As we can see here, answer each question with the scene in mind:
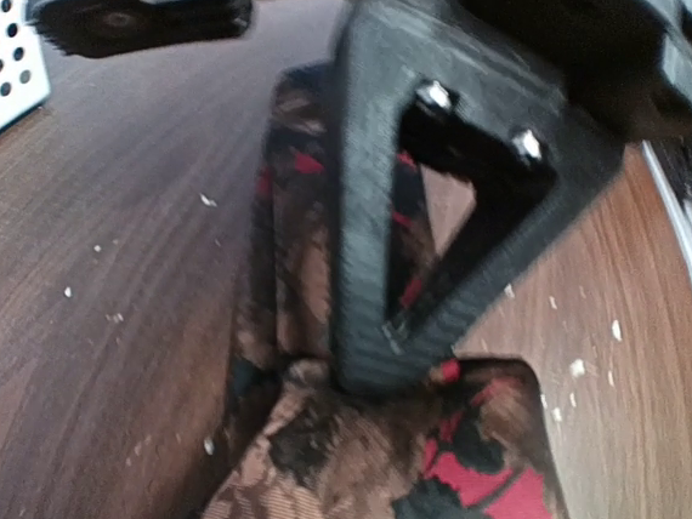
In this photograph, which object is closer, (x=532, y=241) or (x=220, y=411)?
(x=532, y=241)

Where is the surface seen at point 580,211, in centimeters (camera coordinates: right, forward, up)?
(4.9, 7.6, 1.0)

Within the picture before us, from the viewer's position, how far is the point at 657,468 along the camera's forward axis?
10.6 cm

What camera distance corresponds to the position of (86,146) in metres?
0.18

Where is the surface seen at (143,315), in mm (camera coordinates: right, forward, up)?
(-68, 125, -18)

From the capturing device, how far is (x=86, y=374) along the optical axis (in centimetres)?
10.9

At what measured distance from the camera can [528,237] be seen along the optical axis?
0.08 meters

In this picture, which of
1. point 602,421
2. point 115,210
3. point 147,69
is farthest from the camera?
point 147,69

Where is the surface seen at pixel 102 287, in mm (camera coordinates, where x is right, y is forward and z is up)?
(-88, 129, -10)

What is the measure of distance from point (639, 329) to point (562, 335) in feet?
0.15

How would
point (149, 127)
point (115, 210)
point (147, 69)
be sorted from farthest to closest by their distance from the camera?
point (147, 69) > point (149, 127) > point (115, 210)

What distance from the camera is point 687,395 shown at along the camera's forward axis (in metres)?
0.13

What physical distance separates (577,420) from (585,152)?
0.10 m

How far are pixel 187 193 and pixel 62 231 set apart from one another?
5.7 centimetres

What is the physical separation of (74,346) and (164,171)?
0.292 ft

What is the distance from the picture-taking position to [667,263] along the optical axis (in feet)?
0.59

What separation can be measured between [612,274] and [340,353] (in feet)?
0.51

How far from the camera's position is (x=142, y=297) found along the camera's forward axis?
0.425 ft

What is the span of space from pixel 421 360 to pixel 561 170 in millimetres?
49

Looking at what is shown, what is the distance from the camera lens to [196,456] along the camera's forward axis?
0.10 meters

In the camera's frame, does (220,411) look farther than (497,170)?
Yes

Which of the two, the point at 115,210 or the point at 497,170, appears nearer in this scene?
the point at 497,170

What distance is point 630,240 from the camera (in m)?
0.18
